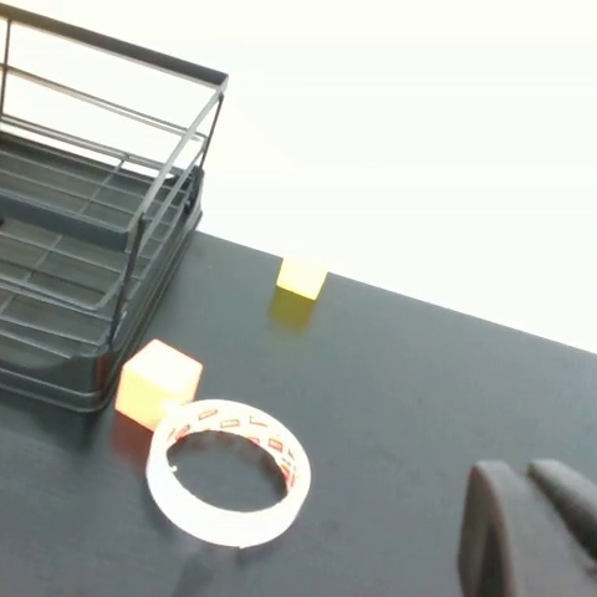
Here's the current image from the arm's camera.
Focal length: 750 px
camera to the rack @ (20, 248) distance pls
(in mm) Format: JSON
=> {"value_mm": 570}
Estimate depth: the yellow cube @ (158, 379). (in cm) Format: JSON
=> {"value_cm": 45.0}
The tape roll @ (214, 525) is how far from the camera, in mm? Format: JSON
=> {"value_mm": 406}
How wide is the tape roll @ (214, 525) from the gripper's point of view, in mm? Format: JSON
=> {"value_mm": 92}
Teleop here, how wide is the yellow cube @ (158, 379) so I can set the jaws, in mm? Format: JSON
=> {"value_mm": 44}
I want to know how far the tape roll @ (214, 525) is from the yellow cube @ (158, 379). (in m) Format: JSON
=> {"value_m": 0.093}
